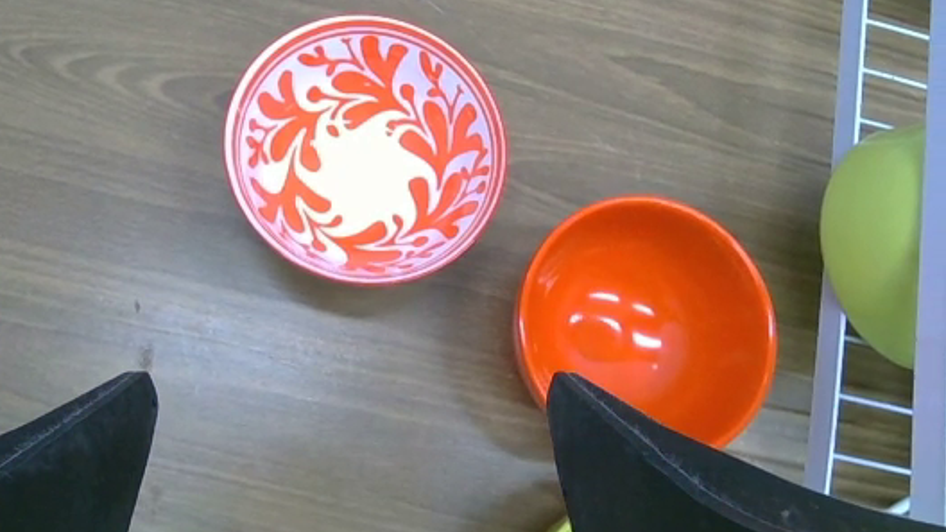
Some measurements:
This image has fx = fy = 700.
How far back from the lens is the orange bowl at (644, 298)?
About 31.8 cm from the camera.
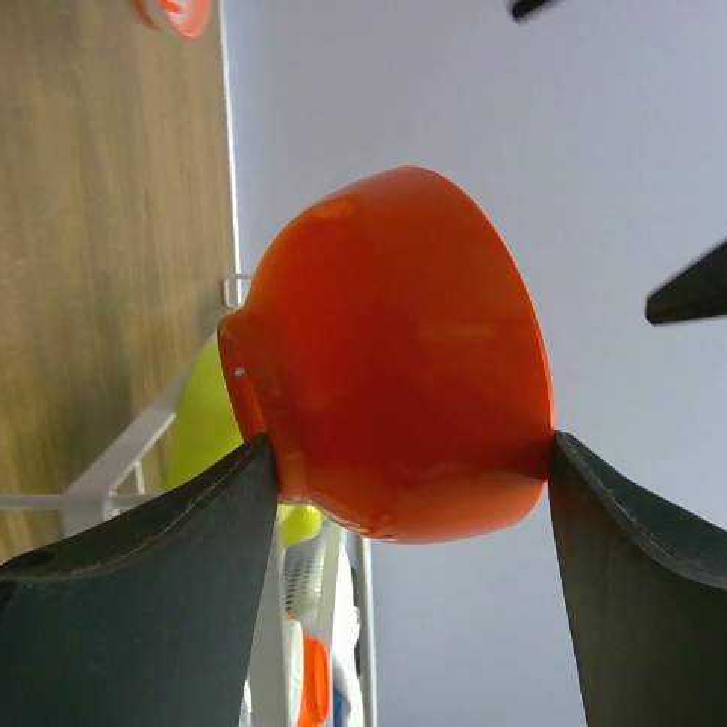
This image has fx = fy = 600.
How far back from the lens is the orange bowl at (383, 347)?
About 13.1 cm from the camera.
